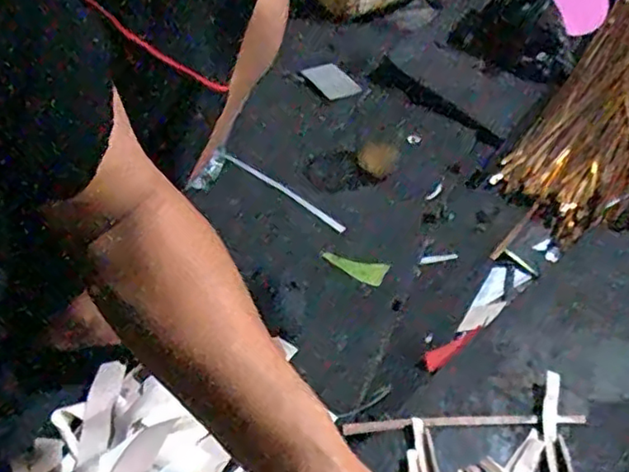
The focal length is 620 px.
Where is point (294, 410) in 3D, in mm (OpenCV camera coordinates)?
(-10, 89, 317)

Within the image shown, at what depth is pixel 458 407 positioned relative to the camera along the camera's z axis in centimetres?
59.6

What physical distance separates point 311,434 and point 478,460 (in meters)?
0.302

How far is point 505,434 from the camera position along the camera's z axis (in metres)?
0.571

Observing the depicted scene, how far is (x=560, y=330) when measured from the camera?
655 millimetres

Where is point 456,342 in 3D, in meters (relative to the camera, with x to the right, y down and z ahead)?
(0.150, 0.113, 0.656)

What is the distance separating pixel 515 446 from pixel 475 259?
0.226m

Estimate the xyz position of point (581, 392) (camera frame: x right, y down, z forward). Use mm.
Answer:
(262, 154, 610)

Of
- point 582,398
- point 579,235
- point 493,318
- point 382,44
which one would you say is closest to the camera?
point 582,398

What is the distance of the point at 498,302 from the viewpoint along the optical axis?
69.3 centimetres

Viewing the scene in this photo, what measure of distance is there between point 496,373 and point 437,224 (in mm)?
212

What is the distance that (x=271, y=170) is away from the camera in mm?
794

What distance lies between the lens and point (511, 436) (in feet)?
1.872

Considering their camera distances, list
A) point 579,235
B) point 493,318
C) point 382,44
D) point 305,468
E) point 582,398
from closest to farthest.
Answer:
point 305,468
point 582,398
point 493,318
point 579,235
point 382,44

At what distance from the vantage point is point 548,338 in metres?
0.650

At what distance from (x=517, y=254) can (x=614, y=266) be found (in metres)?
0.109

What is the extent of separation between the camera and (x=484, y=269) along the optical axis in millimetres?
711

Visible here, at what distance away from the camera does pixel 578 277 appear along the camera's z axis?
0.709 metres

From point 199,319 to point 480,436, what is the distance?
13.50 inches

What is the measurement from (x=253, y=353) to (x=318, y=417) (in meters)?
0.050

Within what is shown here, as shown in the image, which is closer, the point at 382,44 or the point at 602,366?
the point at 602,366

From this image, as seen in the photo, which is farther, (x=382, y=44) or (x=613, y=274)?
(x=382, y=44)

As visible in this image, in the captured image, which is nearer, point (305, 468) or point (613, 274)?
point (305, 468)
